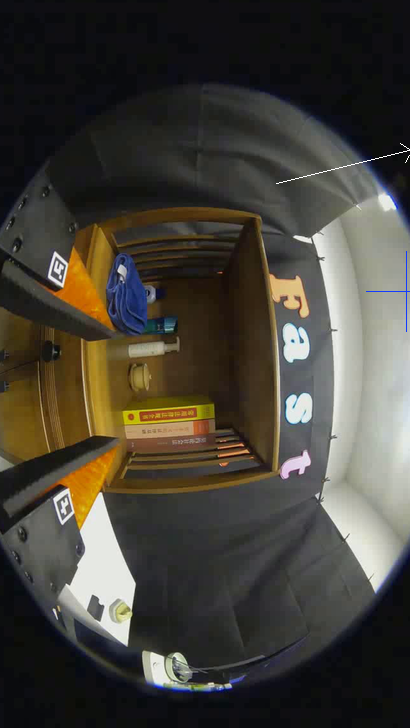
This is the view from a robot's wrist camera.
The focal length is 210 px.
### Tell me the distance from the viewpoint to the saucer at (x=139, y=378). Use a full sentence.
In this image, the depth of the saucer at (x=139, y=378) is roughly 24.8 in.

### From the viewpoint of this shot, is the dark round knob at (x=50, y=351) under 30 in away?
yep

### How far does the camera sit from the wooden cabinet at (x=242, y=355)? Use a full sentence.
The z-distance from the camera to the wooden cabinet at (x=242, y=355) is 24.2 in.

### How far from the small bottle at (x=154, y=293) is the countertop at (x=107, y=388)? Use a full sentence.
The Euclidean distance from the countertop at (x=107, y=388) to the small bottle at (x=154, y=293) measures 15.9 in.

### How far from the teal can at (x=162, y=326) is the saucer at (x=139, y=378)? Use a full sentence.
The real-world distance between the saucer at (x=139, y=378) and the teal can at (x=162, y=326) is approximately 7.5 in.

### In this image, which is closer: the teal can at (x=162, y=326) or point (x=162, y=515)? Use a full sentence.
Of the teal can at (x=162, y=326) and point (x=162, y=515), the one in front from the camera's view is the teal can at (x=162, y=326).

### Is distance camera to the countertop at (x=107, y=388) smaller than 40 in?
yep

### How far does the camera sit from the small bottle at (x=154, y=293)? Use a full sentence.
In camera coordinates, the small bottle at (x=154, y=293) has a depth of 27.2 in.

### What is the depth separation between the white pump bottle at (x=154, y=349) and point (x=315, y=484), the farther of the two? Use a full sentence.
Point (x=315, y=484) is farther from the camera than the white pump bottle at (x=154, y=349) by 17.7 in.

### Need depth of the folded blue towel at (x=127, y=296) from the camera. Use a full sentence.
The image puts the folded blue towel at (x=127, y=296) at a depth of 18.5 in.

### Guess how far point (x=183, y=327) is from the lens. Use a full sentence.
Looking through the camera, point (x=183, y=327) is about 29.4 in away.

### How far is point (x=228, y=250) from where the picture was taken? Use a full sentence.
In camera coordinates, point (x=228, y=250) has a depth of 22.9 in.

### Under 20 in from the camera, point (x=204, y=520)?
nope

